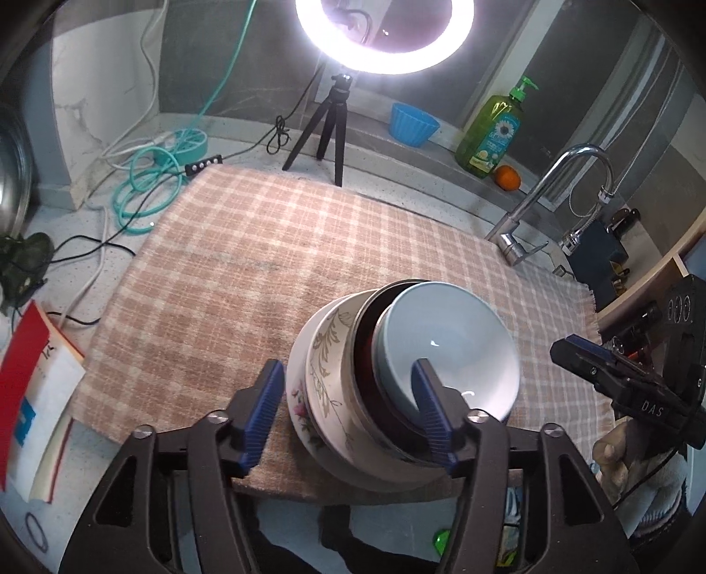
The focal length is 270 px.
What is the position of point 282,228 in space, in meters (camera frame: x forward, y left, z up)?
(0.334, 0.084, 0.083)

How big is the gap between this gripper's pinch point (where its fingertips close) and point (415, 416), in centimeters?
4.8

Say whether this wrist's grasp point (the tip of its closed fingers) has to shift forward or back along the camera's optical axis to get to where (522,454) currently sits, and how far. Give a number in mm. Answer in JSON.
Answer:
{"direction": "back", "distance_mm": 69}

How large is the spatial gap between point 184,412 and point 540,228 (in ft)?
2.794

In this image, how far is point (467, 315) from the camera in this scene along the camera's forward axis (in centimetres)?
18.7

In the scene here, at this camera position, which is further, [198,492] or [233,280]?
[233,280]

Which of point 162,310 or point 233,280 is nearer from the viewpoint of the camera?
point 162,310

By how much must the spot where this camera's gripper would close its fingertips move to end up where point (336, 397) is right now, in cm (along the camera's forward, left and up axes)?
(8.2, 0.9, -5.1)

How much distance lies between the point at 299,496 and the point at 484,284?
396 mm

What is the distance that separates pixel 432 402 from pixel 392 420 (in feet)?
0.199

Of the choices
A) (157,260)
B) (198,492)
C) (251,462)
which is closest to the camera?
(198,492)

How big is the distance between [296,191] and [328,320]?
247 millimetres

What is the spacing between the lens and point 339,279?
0.317 m

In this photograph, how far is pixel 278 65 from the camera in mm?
362

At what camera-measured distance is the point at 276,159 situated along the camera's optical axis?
0.476m

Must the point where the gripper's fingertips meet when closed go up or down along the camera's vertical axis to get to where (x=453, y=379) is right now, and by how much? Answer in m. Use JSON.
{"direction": "down", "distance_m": 0.023}

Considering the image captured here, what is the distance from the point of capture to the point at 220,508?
1.63 inches

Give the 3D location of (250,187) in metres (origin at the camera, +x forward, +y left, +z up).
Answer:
(0.361, 0.144, 0.156)

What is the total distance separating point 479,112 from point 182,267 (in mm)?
643

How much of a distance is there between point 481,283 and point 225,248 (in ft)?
1.247

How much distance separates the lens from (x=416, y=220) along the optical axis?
441 millimetres

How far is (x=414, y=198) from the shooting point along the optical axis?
54.3cm

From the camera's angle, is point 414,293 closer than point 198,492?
No

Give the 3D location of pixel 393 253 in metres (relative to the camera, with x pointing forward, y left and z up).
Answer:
(0.373, -0.064, 0.056)

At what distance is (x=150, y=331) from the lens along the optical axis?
0.701 ft

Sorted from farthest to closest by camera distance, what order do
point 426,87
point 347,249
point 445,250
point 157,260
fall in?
point 426,87, point 445,250, point 347,249, point 157,260

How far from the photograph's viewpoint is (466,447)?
2.63 inches
